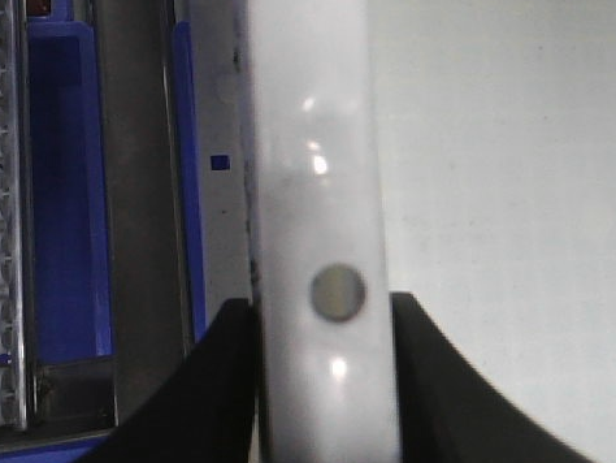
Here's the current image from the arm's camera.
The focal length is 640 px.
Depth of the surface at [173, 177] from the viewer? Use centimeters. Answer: roughly 33.6 cm
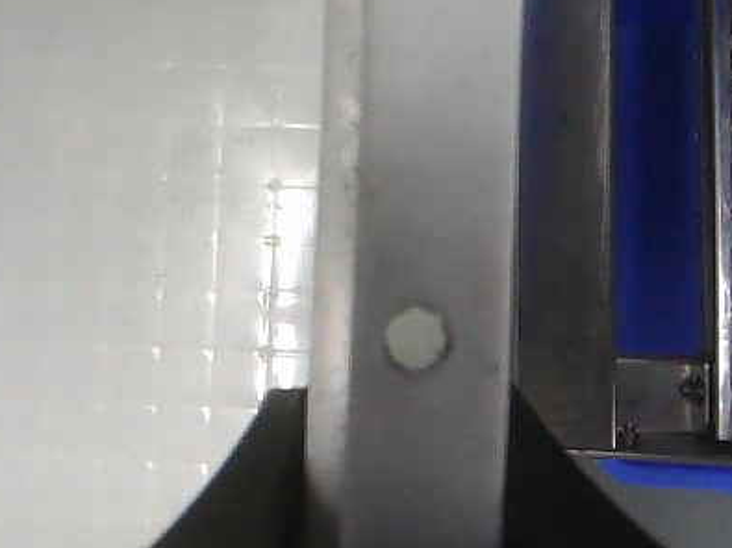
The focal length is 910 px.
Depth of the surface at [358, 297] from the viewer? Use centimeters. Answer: roughly 8.3 cm
